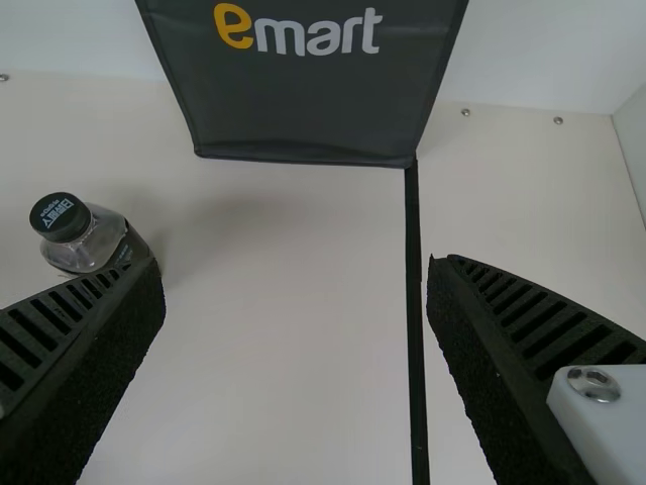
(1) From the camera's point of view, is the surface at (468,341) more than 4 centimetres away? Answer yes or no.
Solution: Yes.
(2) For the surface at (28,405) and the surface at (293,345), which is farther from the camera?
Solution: The surface at (293,345).
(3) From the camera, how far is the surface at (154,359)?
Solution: 42.6 centimetres.
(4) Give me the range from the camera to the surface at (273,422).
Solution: 40.4 centimetres.
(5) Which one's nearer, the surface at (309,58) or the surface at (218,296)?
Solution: The surface at (309,58).
